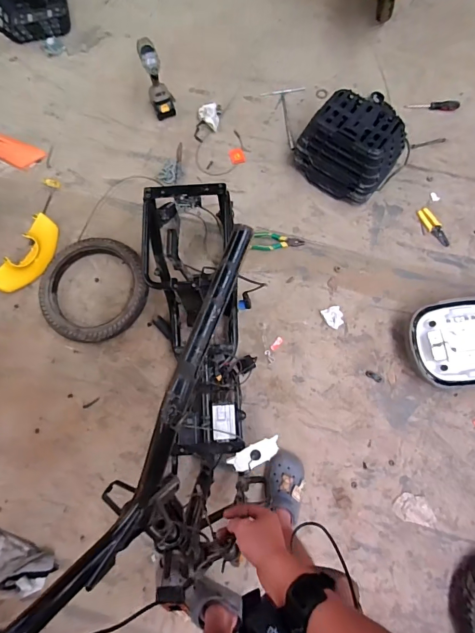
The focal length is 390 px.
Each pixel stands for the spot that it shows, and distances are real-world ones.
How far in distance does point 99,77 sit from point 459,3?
1.563 metres

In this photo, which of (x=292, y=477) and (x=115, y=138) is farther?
(x=115, y=138)

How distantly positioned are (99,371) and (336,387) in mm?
785

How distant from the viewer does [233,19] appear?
1.635 metres

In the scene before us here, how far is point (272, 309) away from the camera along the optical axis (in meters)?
1.330

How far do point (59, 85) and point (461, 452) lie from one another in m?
2.039

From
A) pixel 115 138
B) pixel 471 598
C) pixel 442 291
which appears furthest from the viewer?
pixel 115 138

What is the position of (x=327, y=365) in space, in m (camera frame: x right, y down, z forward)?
(0.296, 0.163, 1.273)

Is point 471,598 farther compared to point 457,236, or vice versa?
point 457,236

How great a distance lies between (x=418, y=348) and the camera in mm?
1235

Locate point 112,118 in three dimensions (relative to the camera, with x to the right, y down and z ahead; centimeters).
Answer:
(-50.2, -79.7, 155.8)

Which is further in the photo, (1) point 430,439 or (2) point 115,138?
(2) point 115,138

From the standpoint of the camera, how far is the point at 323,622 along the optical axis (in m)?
0.404

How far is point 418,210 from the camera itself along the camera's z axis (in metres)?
1.408

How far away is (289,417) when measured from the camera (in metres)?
1.236

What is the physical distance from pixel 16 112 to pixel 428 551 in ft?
6.979

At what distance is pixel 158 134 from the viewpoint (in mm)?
1523

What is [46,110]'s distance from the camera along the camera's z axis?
1561mm

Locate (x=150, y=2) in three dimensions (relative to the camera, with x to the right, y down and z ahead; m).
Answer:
(-0.362, -1.308, 1.611)

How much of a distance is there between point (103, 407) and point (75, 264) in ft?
1.731

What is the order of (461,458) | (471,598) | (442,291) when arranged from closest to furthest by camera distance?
(471,598)
(461,458)
(442,291)

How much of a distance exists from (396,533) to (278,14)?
2.008m

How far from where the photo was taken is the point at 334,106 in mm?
1269
